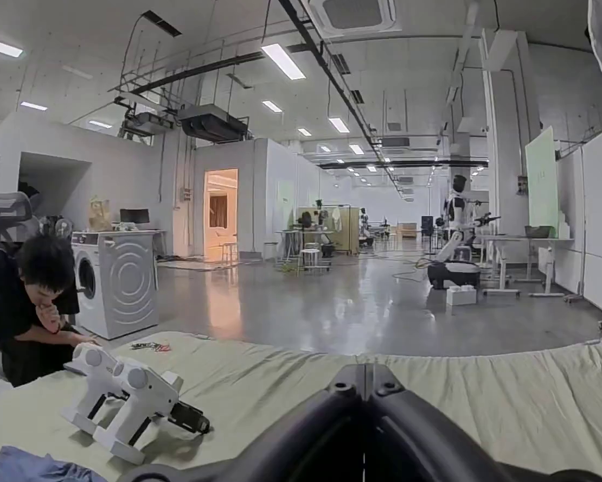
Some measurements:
range offset the spot at pixel (378,153) behind the spot at pixel (306,418) - 22.6 feet
the spot at pixel (115,233) depth - 7.1 feet
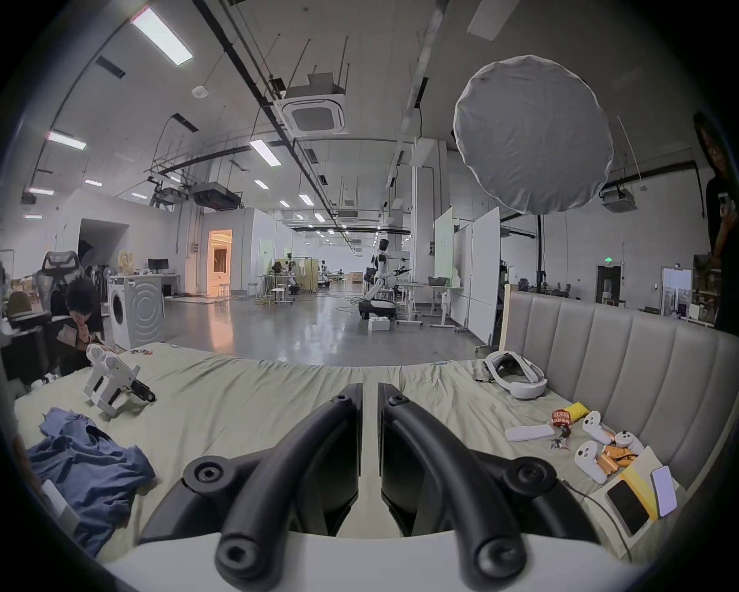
range offset the spot at pixel (466,306) behind the spot at pixel (343,381) - 8.5 feet
the spot at pixel (375,137) depth - 16.3 feet
